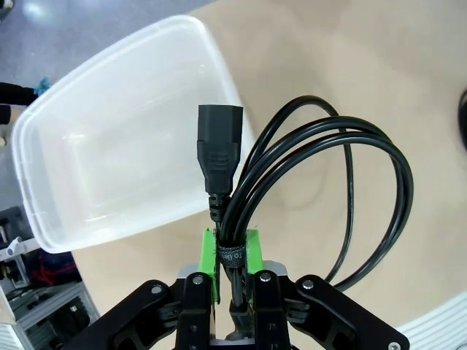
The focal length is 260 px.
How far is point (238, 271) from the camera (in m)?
0.141
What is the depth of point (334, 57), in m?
0.332
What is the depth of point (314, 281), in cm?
10.3
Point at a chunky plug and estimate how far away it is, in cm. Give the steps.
Pixel: (218, 149)
Edges: (216, 226), (220, 105)
Apparent span = sqrt((220 - 216)**2 + (226 - 105)**2) = 121 px
True span ~ 6.3 cm
Depth = focal length * true span / apparent span = 260 * 6.3 / 121 = 13.5 cm
